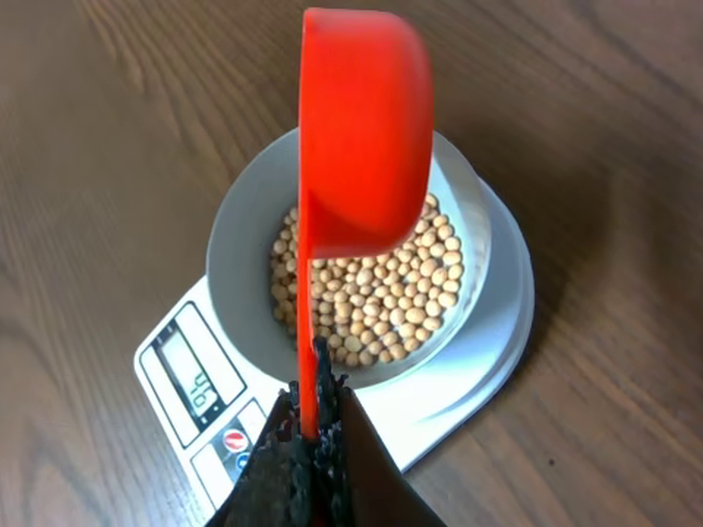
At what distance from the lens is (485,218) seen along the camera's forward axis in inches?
6.88

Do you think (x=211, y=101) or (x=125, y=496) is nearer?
(x=125, y=496)

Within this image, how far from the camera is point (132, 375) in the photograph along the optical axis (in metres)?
0.302

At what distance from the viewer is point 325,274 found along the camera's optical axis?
0.726 ft

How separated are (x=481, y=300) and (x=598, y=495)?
0.316 ft

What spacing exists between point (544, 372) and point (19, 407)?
1.150 feet

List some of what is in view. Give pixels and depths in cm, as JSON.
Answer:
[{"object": "bowl", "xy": [245, 220], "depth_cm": 22.2}, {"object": "scoop", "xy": [365, 133], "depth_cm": 9.7}]

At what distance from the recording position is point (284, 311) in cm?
22.7

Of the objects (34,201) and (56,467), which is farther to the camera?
(34,201)

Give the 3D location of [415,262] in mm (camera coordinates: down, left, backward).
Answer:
(0, -28, -215)

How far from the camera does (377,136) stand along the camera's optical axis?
98 mm

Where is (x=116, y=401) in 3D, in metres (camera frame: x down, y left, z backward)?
(0.092, 0.156, -0.301)

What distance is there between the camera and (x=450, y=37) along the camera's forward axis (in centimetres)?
30.2

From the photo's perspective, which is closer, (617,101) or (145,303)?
(617,101)

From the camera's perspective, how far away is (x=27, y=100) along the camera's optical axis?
433 millimetres

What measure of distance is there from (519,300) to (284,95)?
0.707 feet

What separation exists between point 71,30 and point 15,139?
0.124 meters

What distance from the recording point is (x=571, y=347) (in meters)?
0.232
